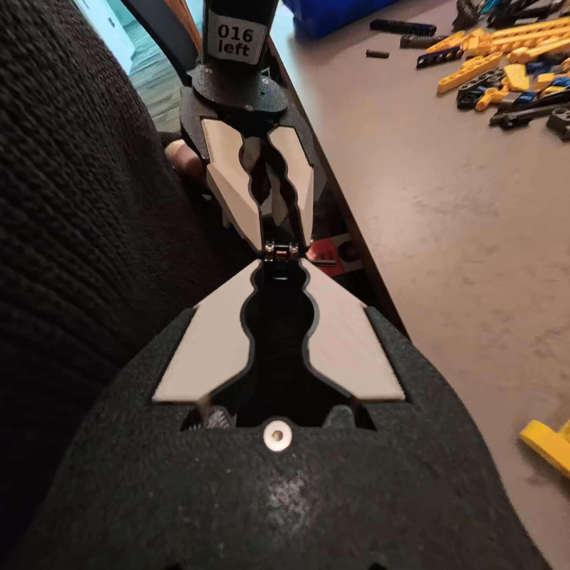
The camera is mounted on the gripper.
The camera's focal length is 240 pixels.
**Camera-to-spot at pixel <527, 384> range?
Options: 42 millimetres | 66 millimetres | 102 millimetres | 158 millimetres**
102 millimetres

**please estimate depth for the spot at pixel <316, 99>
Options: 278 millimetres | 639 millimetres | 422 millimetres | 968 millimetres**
278 millimetres

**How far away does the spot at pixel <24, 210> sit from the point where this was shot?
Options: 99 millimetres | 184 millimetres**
99 millimetres

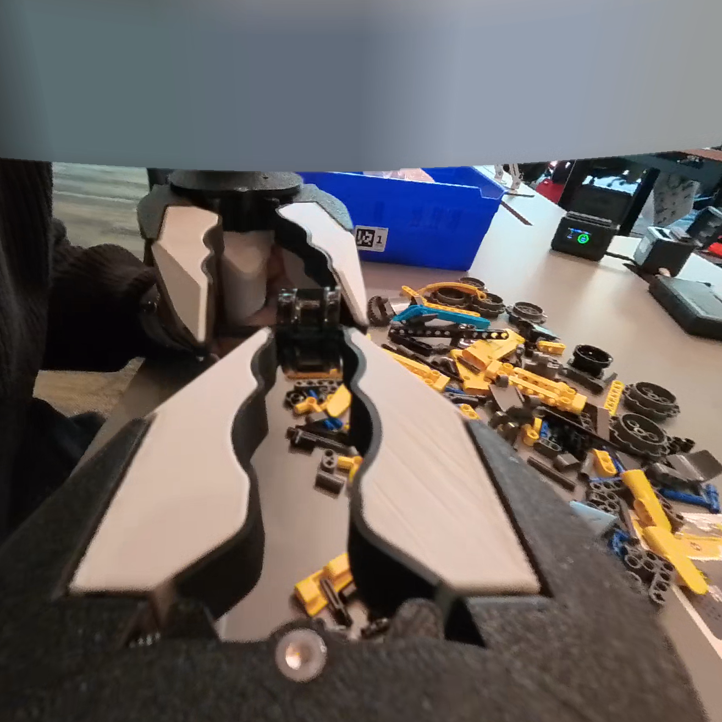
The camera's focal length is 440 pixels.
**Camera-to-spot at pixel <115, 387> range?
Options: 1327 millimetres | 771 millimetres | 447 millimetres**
1327 millimetres

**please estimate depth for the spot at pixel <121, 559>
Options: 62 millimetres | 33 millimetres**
62 millimetres

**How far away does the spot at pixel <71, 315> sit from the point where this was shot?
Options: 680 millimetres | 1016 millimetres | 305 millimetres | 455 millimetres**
305 millimetres

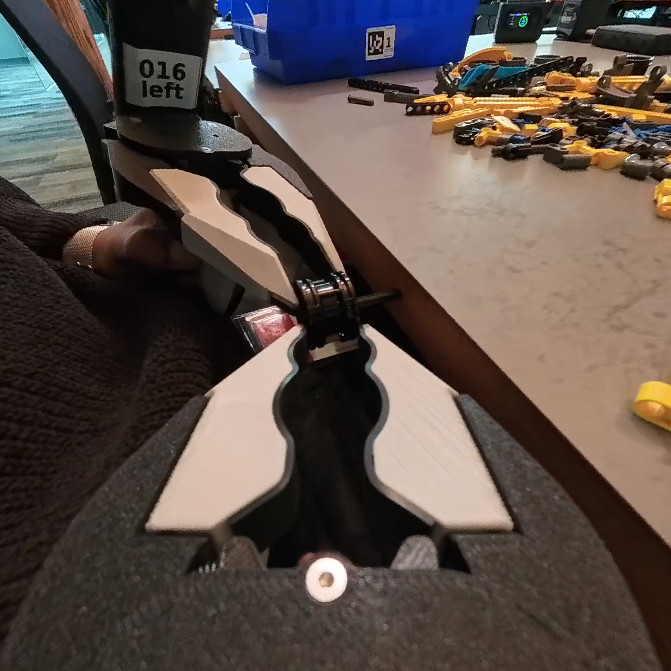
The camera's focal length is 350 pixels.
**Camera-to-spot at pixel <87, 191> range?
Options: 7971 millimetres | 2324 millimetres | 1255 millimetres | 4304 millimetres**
2324 millimetres

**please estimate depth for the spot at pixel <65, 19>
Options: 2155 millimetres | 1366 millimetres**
1366 millimetres

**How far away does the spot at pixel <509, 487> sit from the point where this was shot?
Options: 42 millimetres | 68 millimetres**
68 millimetres

